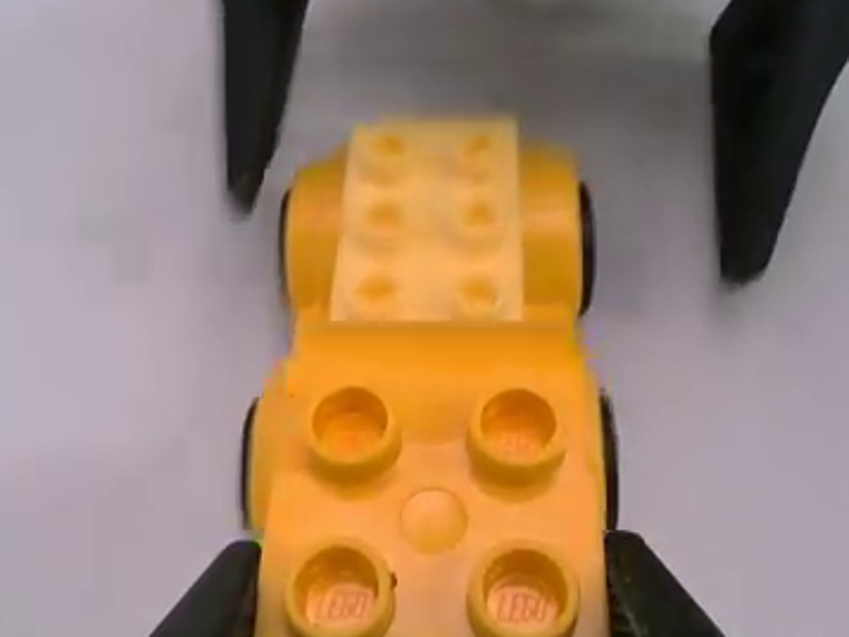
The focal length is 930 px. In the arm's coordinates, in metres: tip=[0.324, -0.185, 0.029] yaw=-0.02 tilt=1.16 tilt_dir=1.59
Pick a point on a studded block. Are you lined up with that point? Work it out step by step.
Studded block: pixel (434, 512)
Going straight down, the gripper lands at: (441, 590)
Error right in the picture: about 0.000 m
Error up in the picture: about 0.003 m
Picture right, in the arm's axes = (cos(yaw), sin(yaw)) = (cos(-0.02), sin(-0.02)) = (1.000, -0.020)
Picture up, in the arm's axes = (-sin(yaw), cos(yaw)) = (0.020, 1.000)
Move = error right * picture right + error up * picture up = 0.000 * (1.000, -0.020) + 0.003 * (0.020, 1.000) = (0.000, 0.003) m
Target = tip + move = (0.324, -0.185) + (0.000, 0.003) = (0.324, -0.182) m
Length of the move = sqrt(0.000^2 + 0.003^2) = 0.003 m
Lined up (within 0.02 m)? 0.003 < 0.02, so yes
